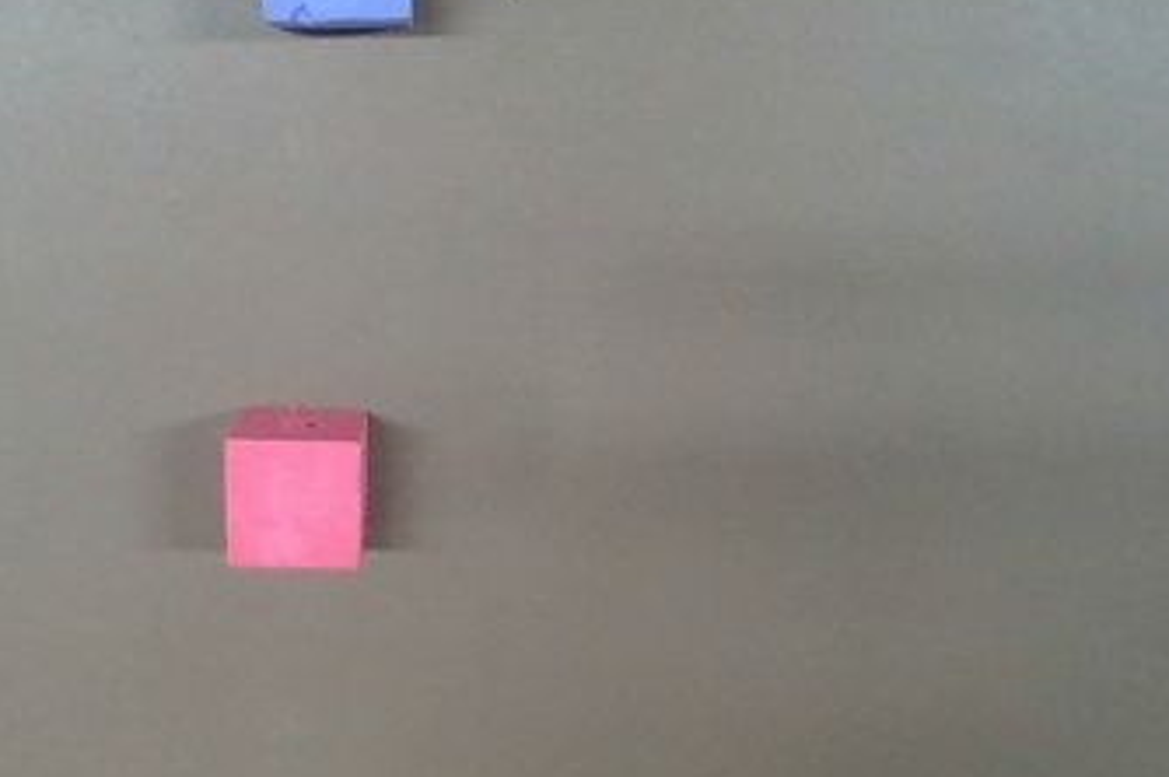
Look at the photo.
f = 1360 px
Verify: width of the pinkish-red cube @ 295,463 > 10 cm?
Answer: no
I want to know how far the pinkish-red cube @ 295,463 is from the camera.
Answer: That's 60 cm.
